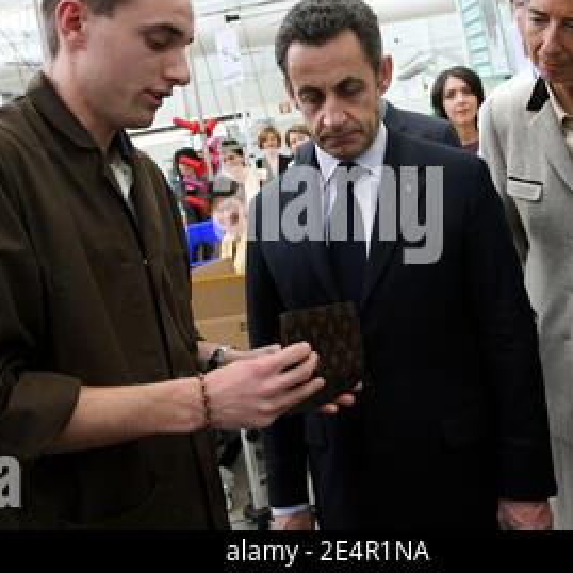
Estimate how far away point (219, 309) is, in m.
2.660
